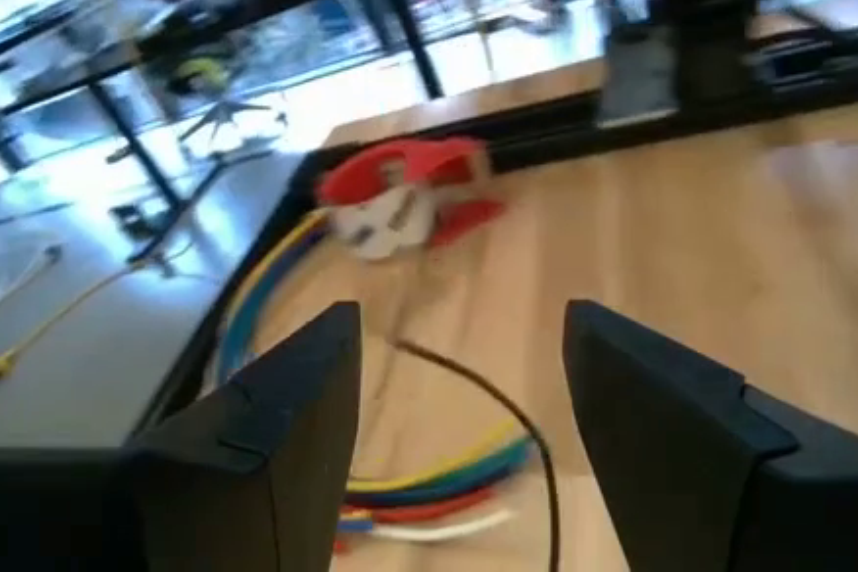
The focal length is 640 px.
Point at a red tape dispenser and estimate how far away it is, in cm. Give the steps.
Location: (404, 196)
Edges: (330, 217), (490, 171)
Span in pixels = sqrt((490 - 330)^2 + (217 - 171)^2) = 166 px
Physical span ≈ 12.3 cm
Distance = focal length * physical span / span in pixels = 640 * 12.3 / 166 = 47.4 cm
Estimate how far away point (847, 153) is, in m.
0.386
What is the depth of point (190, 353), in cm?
45.8
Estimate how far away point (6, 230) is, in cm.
367.6
